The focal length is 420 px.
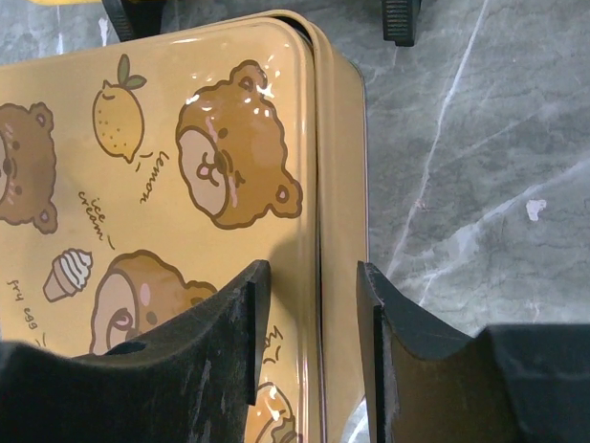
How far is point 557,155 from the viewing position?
166 mm

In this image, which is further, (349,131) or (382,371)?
(349,131)

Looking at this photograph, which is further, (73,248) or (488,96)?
(73,248)

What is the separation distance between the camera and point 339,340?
0.538 ft

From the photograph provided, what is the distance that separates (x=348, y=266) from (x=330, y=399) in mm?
51

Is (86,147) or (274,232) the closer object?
(274,232)

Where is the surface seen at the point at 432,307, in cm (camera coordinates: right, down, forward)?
(6.6, 4.1, 19.2)

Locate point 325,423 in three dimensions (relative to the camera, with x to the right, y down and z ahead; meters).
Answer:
(0.012, 0.075, 0.154)

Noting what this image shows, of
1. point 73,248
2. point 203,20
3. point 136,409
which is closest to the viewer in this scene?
point 136,409

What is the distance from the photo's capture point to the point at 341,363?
0.546 feet

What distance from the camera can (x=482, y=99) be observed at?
178 millimetres

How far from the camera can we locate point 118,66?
0.179m

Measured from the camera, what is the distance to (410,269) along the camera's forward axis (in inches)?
7.72

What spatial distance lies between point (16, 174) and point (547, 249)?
0.824ft

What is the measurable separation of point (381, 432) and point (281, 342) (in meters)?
0.067

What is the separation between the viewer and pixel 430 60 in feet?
0.615

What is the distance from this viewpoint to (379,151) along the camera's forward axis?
0.200 m

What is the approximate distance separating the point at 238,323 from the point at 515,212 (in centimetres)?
13.3

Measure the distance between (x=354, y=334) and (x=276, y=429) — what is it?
0.159ft

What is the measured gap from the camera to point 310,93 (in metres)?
0.147

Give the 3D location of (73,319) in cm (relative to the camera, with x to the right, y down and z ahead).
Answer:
(-10.6, 4.7, 20.8)

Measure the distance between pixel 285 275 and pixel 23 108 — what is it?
0.510 feet

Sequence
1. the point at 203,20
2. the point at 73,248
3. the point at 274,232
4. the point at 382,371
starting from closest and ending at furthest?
the point at 382,371 < the point at 274,232 < the point at 73,248 < the point at 203,20
